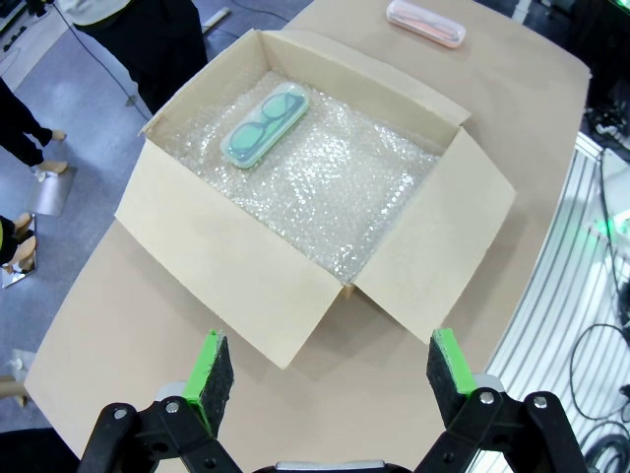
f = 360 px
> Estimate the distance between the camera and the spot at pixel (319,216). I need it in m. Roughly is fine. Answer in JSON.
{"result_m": 0.49}
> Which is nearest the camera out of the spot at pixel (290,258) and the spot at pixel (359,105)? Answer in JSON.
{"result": "spot at pixel (290,258)"}
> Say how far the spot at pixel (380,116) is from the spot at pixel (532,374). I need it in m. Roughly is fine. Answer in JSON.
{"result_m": 0.53}
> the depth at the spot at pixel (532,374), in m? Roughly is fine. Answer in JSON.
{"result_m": 0.54}
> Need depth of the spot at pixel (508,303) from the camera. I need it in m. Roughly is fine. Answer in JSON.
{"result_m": 0.45}
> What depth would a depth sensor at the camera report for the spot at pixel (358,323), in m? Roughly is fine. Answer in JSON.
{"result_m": 0.46}
